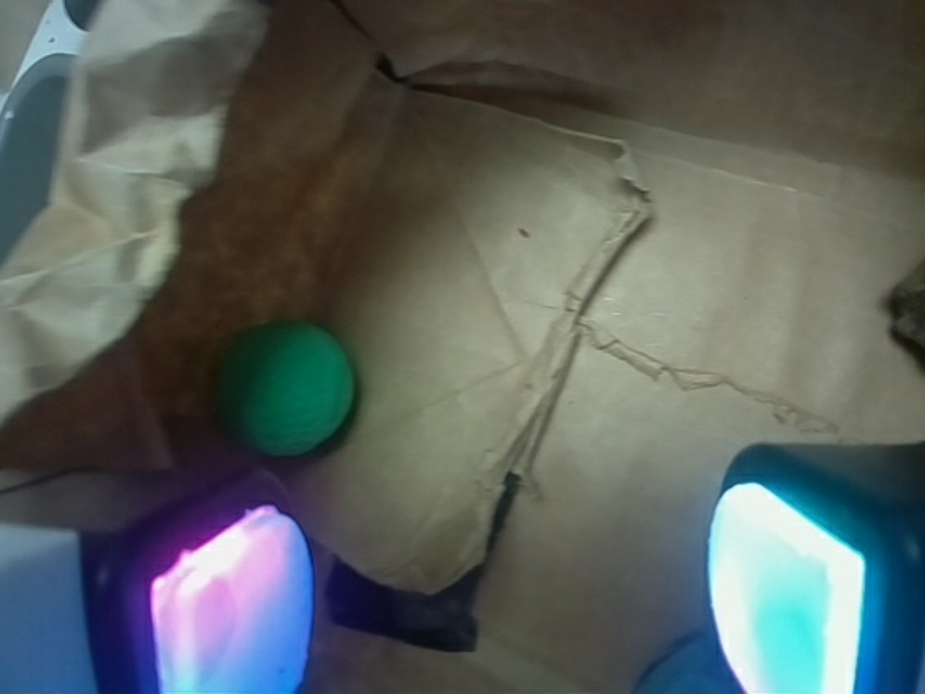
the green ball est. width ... 38 millimeters
